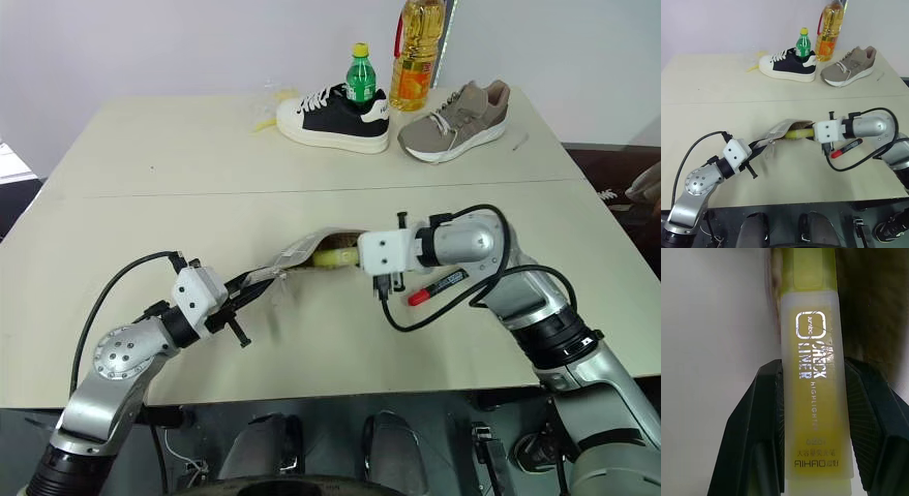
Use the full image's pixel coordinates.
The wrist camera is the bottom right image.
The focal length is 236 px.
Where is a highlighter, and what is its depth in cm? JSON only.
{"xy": [813, 359], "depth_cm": 8.4}
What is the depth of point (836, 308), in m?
0.090
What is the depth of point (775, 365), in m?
0.087
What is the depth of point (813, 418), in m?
0.080
